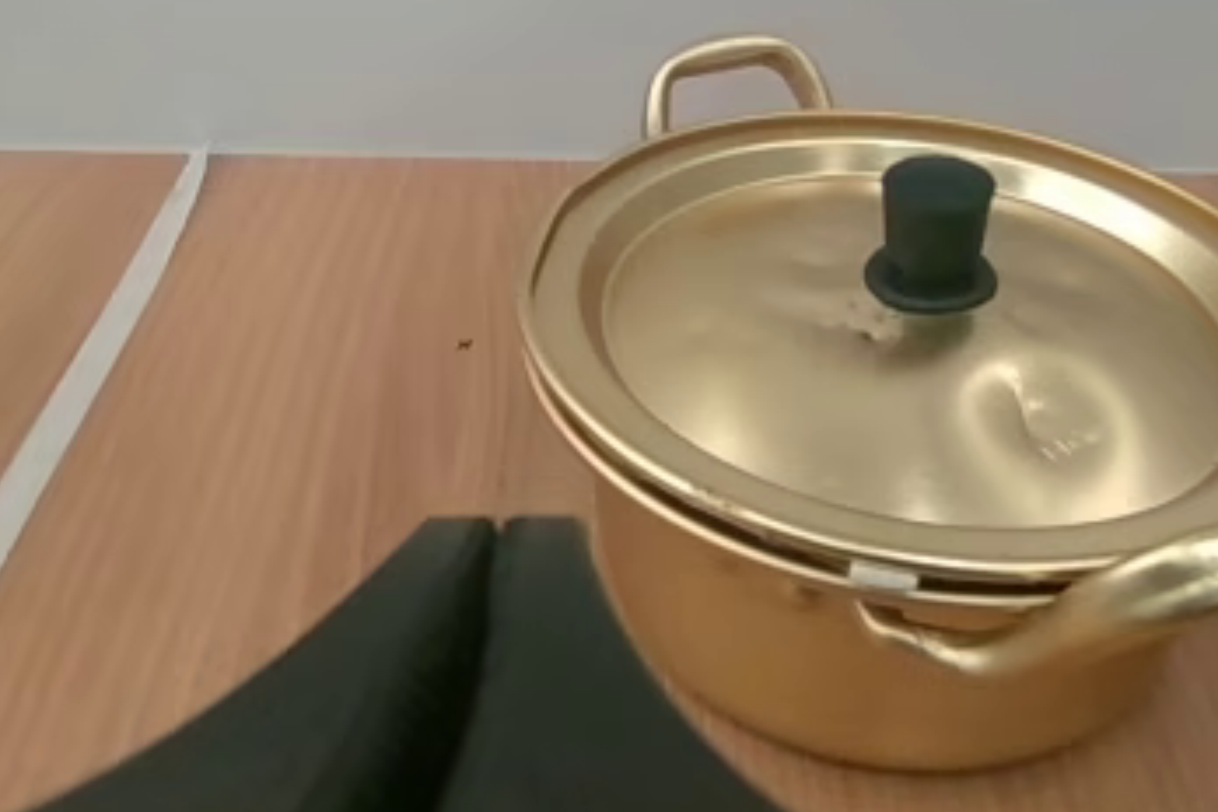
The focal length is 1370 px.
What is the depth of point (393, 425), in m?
0.36
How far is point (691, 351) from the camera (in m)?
0.27
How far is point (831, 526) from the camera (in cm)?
22.6
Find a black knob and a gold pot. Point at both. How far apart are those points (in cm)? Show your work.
Black knob: at (925, 236), depth: about 27.1 cm
Gold pot: at (918, 491), depth: about 23.9 cm
Gap across the image: about 4.6 cm
Depth gap = 27.1 - 23.9 = 3.2 cm
Straight-line distance = sqrt(gap across the image^2 + depth gap^2) = sqrt(4.6^2 + 3.2^2) = 5.6 cm
